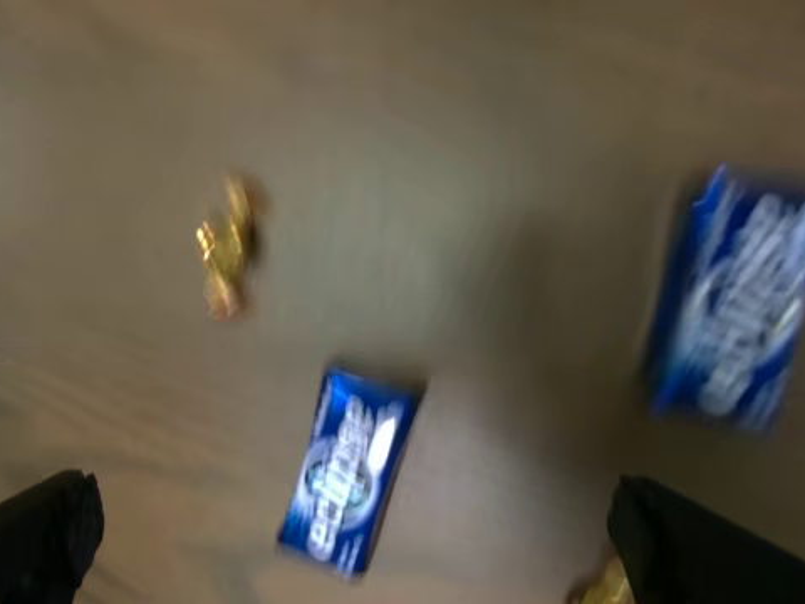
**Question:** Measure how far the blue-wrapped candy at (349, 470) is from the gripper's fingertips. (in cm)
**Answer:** Approximately 10.7 cm

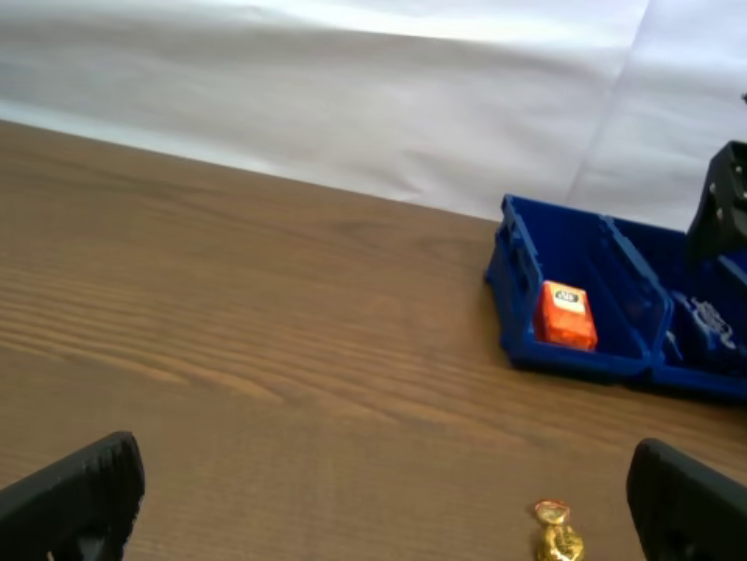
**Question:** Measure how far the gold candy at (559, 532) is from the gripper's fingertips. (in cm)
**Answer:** Approximately 22.0 cm

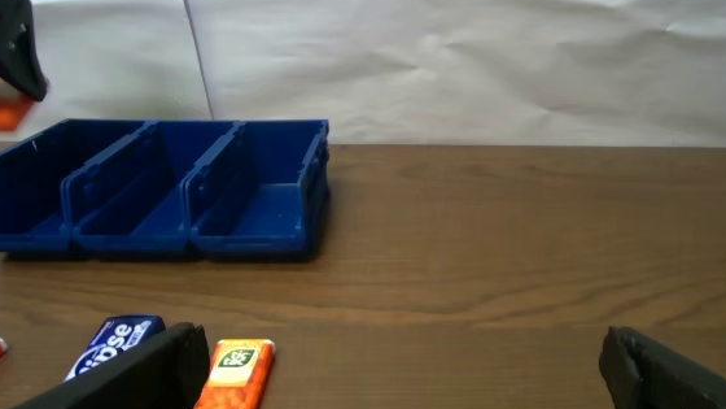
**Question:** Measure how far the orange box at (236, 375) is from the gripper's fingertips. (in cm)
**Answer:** Approximately 21.3 cm

